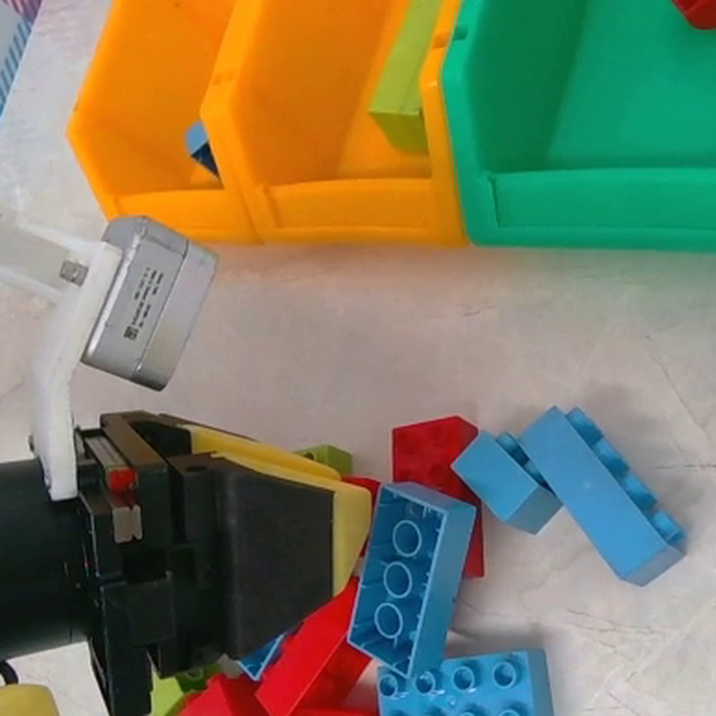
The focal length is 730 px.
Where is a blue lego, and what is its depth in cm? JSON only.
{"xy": [477, 700], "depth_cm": 26.2}
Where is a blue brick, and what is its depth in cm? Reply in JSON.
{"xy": [608, 499], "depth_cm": 24.2}
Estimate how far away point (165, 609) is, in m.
0.189
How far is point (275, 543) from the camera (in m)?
0.215
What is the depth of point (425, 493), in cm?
26.5
